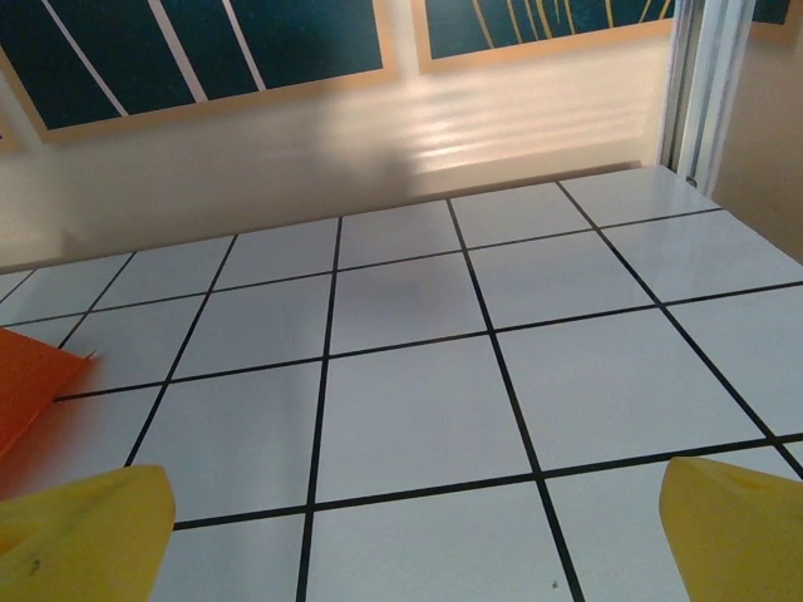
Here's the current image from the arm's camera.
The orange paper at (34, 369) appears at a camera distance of 30 cm.
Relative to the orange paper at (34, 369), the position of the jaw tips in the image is lower.
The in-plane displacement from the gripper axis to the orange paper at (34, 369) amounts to 23 cm left and 10 cm down.
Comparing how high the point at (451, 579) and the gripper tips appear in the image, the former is lower.
